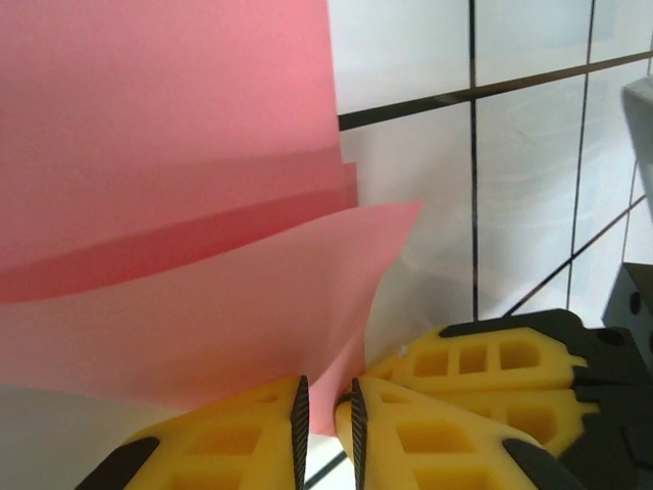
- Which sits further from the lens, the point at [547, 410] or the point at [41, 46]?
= point at [547, 410]
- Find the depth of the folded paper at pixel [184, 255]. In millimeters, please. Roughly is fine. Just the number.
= 83
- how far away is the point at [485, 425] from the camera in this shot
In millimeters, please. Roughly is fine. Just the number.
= 67
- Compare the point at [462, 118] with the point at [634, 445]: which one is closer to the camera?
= point at [634, 445]
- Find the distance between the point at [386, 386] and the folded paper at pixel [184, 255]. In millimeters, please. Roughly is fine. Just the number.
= 50
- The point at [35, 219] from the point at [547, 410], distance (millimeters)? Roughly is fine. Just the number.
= 109
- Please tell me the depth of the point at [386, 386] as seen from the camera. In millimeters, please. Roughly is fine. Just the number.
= 83
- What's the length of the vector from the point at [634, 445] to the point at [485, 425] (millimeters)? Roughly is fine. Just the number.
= 35
